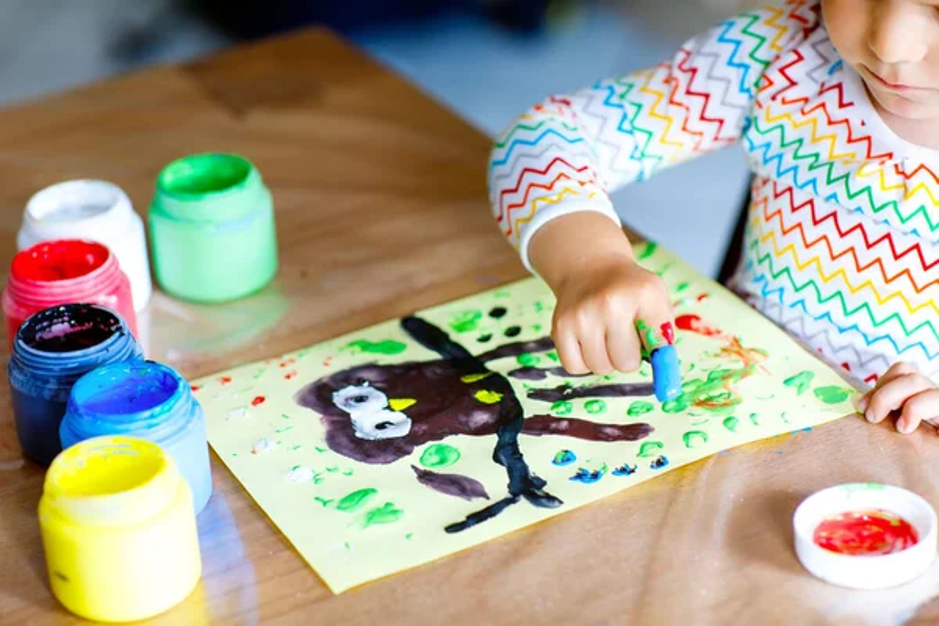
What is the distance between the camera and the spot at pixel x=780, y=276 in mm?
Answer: 1060 mm
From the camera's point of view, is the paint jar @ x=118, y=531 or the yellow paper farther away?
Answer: The yellow paper
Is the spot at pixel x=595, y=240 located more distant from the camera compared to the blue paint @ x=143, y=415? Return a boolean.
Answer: True
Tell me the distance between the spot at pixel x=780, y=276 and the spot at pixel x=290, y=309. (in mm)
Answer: 264 mm
